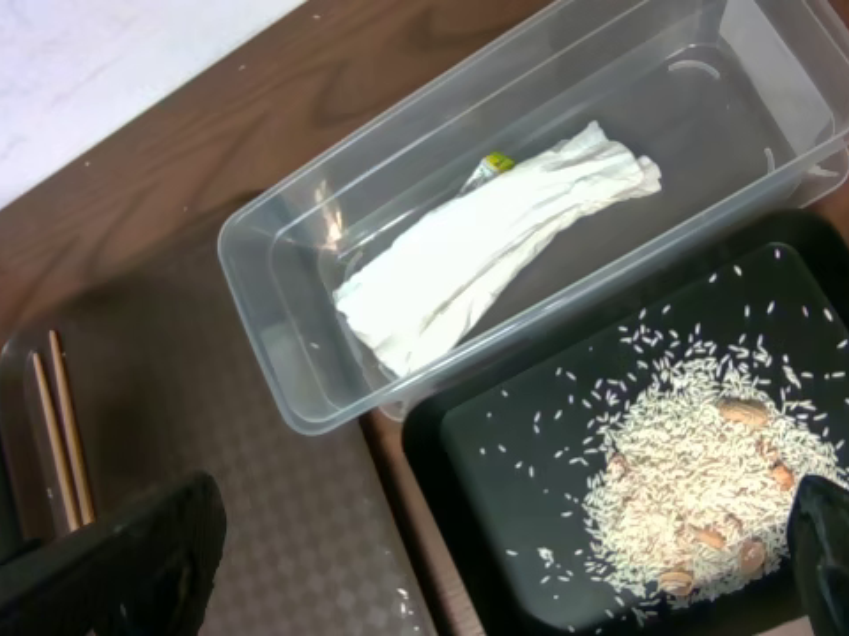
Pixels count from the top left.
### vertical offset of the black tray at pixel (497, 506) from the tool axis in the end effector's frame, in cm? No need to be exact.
down by 19

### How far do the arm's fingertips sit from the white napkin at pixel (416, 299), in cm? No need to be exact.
26

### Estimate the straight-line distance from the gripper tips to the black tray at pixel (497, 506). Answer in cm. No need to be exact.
28

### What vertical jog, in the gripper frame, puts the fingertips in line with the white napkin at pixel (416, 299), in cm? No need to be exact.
down by 7

